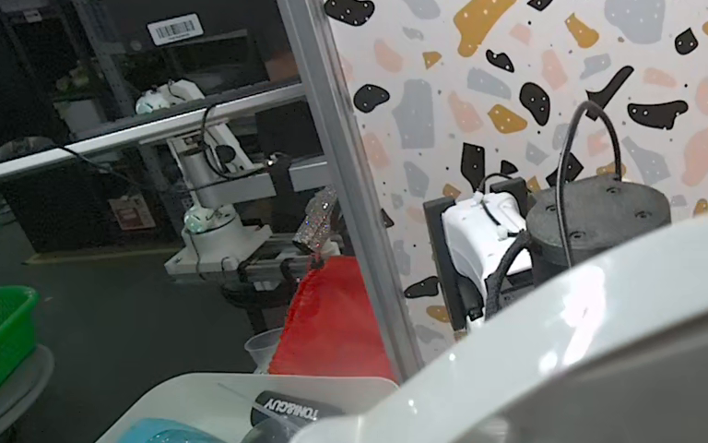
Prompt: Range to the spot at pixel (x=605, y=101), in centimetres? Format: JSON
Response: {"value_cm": 59.8}

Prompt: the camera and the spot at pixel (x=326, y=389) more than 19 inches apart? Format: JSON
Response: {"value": true}

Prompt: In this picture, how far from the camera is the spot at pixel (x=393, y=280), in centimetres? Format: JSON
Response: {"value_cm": 75.5}

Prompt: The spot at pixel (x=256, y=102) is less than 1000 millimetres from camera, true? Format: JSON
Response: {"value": true}

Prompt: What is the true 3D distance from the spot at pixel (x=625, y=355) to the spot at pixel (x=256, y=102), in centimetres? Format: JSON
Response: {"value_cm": 75.9}

